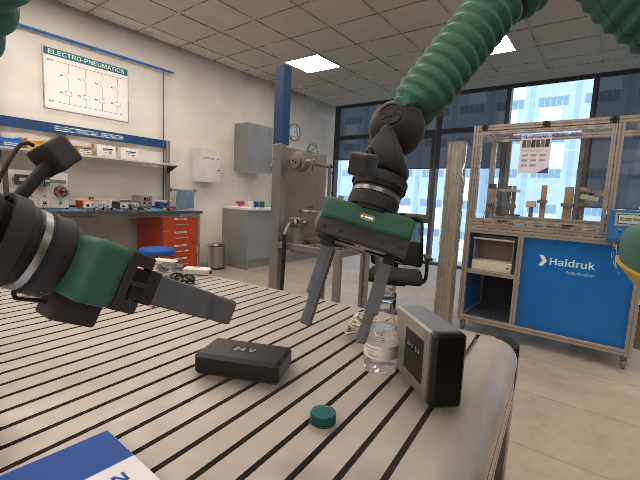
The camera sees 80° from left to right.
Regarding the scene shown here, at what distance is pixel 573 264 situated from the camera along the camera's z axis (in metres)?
2.838

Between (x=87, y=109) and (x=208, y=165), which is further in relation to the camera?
(x=208, y=165)

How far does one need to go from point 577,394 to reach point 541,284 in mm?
897

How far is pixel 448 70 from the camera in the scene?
18.11 inches

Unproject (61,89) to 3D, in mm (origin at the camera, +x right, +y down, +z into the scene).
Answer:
(-2711, -1579, 3984)

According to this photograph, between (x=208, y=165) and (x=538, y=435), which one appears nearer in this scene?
(x=538, y=435)

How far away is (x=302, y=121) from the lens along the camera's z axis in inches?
277.46

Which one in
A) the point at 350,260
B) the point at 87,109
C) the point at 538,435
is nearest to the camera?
the point at 538,435

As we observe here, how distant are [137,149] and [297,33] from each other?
229.0 centimetres

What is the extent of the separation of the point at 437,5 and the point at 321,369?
13.239 ft

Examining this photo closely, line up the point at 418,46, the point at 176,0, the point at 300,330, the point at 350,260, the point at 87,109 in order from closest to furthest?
the point at 300,330, the point at 176,0, the point at 87,109, the point at 418,46, the point at 350,260

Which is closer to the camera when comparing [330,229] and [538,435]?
[330,229]

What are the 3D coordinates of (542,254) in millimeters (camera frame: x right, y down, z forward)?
(1732, 113, 2957)

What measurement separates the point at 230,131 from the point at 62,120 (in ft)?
7.389

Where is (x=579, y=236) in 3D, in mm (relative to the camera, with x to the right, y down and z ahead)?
(1907, -26, 2791)

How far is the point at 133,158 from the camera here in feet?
14.400

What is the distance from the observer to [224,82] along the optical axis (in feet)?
18.366

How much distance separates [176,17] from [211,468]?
481.8 centimetres

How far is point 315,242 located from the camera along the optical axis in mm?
2896

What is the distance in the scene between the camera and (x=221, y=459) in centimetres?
39.2

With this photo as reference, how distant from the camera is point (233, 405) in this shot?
48.0cm

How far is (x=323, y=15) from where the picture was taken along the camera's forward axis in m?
3.922

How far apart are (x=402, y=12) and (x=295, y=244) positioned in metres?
2.753
